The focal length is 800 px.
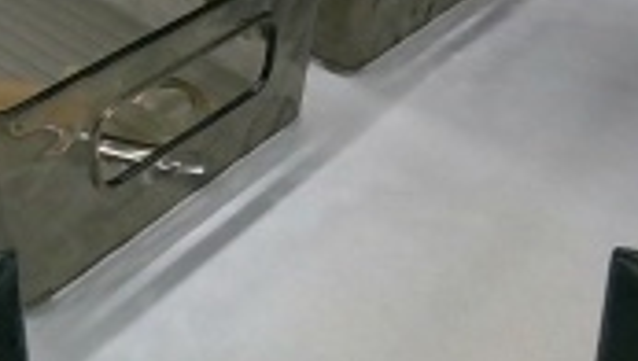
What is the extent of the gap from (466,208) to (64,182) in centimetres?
15.1

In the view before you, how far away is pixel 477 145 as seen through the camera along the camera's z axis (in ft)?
1.095

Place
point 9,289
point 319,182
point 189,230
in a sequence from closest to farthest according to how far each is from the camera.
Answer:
point 9,289, point 189,230, point 319,182

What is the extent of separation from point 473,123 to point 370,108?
4.4cm

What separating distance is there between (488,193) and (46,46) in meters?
0.195

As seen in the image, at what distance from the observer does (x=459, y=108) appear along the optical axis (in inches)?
13.90

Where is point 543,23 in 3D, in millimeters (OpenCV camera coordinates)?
(111, -78, 418)

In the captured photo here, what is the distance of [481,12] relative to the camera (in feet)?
1.372

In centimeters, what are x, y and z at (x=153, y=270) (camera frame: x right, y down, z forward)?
(-5.5, 3.0, 25.8)

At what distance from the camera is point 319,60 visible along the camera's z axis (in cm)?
36.6

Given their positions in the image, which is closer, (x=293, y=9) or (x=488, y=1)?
(x=293, y=9)

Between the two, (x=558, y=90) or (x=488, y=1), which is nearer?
(x=558, y=90)

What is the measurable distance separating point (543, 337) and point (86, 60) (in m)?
0.213

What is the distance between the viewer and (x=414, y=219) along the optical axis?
29.5 cm

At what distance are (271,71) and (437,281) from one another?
0.309 ft

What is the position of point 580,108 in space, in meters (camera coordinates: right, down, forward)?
(0.114, -0.031, 0.365)

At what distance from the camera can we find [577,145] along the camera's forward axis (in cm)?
34.3

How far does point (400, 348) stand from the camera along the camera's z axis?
0.249 meters

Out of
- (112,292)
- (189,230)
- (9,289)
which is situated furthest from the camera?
(189,230)

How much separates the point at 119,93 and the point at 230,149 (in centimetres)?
7.7

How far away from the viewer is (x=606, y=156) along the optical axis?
34.1 cm

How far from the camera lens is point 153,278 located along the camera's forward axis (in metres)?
0.256
